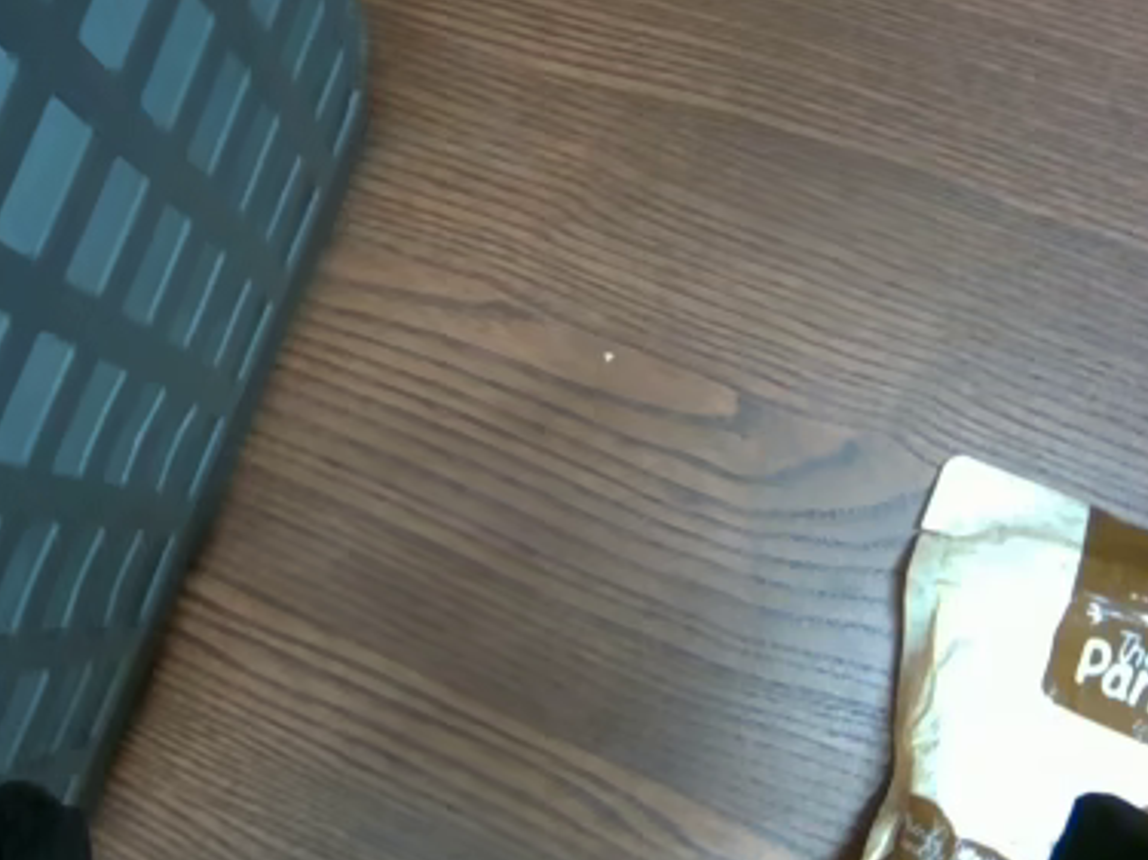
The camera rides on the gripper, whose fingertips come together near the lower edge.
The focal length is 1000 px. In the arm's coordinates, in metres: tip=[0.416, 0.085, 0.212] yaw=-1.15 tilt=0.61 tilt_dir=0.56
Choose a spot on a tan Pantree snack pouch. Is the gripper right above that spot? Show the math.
Tan Pantree snack pouch: pixel (1146, 671)
Where the gripper would land: (609, 706)
Gap right in the image ≈ 0.149 m
Gap up in the image ≈ 0.013 m
Image right, in the arm's axes = (cos(yaw), sin(yaw)) = (cos(-1.15), sin(-1.15)) = (0.408, -0.913)
Image up, in the arm's axes = (-sin(yaw), cos(yaw)) = (0.913, 0.408)
Move = gap right × image right + gap up × image up = 0.149 × (0.408, -0.913) + 0.013 × (0.913, 0.408) = (0.073, -0.131) m
Target = tip + move = (0.416, 0.085) + (0.073, -0.131) = (0.489, -0.046) m
Length of the move = √(0.073² + (-0.131)²) = 0.150 m
Lined up (within 0.02 m)? 0.150 ≥ 0.02, so no
